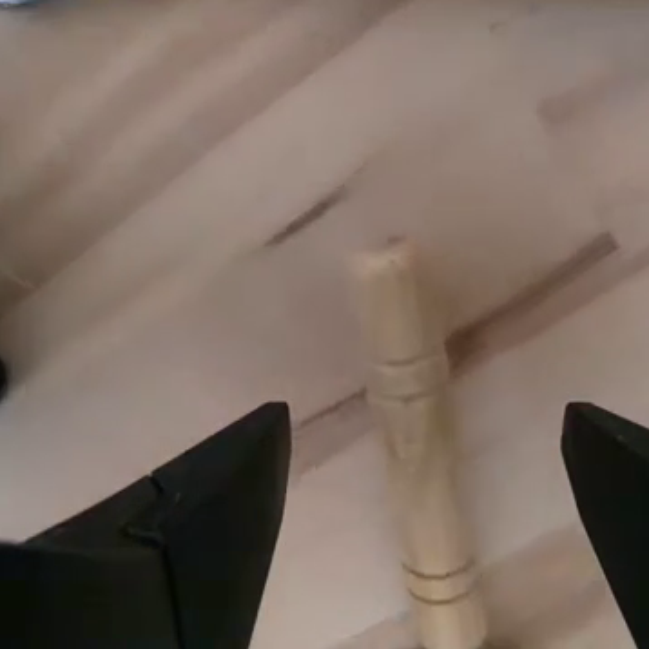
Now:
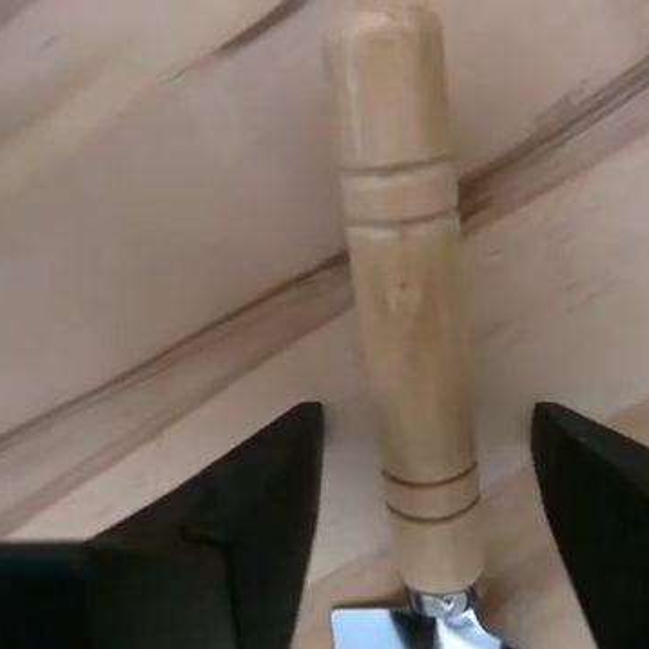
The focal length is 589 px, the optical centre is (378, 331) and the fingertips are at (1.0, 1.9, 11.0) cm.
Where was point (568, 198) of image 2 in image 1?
[547, 341]
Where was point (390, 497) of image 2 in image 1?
[408, 582]
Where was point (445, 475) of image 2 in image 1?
[448, 569]
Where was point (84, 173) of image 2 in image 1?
[171, 334]
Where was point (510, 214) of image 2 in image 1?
[502, 354]
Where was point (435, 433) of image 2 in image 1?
[439, 539]
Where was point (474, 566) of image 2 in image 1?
[477, 631]
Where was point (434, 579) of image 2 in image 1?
[443, 644]
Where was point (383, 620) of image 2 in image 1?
out of view
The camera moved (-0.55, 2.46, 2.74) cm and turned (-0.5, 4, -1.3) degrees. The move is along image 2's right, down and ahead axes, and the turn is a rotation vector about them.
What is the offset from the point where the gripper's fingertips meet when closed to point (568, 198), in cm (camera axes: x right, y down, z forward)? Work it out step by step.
In image 1: (547, 341)
Lens distortion: small
With the camera's turn undone = (547, 341) rotated by (0.5, -4, 1.3) degrees = (503, 339)
Disparity in y = 339 - 198 = 141 px
Pixels from centre = 339 - 331 = 8 px
Depth = (focal length · move down - pixels from centre · move ahead) / disparity = (589 · 2.46 - 8 · 2.74) / 141 = (1448.94 - 21.92) / 141 = 1427.02 / 141 = 10.1 cm
Right of the camera = (x - centre x) · depth / focal length = (568 - 378) · 10.1 / 589 = 3.3 cm
Down from the camera = (y - centre y) · depth / focal length = (198 - 331) · 10.1 / 589 = -2.3 cm
Offset = (right, down, depth) - fingertips = (3.3, -2.3, 10.1) - (1.0, 1.9, 11.0) = (2.3, -4.2, -0.9) cm
Would the fingertips close on that exact spot? no
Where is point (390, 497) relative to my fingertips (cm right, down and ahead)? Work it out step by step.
In image 1: (408, 582)
Lens distortion: small
With the camera's turn undone = (408, 582) rotated by (0.5, -4, 1.3) degrees = (361, 576)
Disparity in y = 576 - 497 = 79 px
Pixels from centre = 576 - 331 = 245 px
Depth = (focal length · move down - pixels from centre · move ahead) / disparity = (589 · 2.46 - 245 · 2.74) / 79 = (1448.94 - 671.3) / 79 = 777.64 / 79 = 9.8 cm
Right of the camera = (x - centre x) · depth / focal length = (390 - 378) · 9.8 / 589 = 0.2 cm
Down from the camera = (y - centre y) · depth / focal length = (497 - 331) · 9.8 / 589 = 2.8 cm
Offset = (right, down, depth) - fingertips = (0.2, 2.8, 9.8) - (1.0, 1.9, 11.0) = (-0.8, 0.9, -1.2) cm
Would the fingertips close on that exact spot? yes
